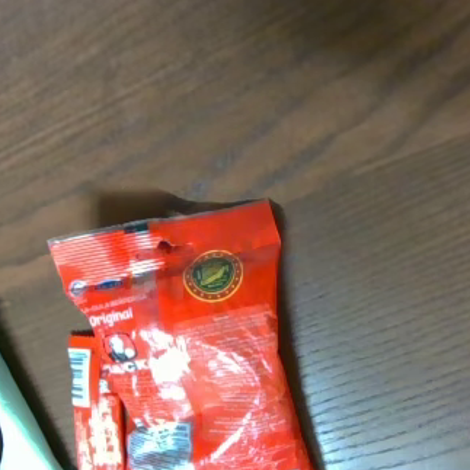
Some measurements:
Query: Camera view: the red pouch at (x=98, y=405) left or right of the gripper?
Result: The answer is left.
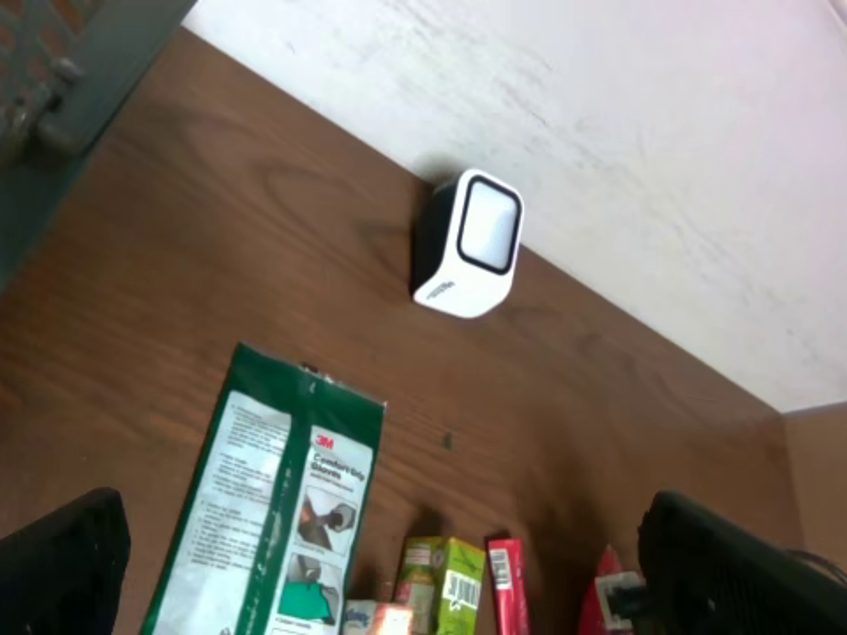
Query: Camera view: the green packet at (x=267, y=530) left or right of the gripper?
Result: The answer is left.
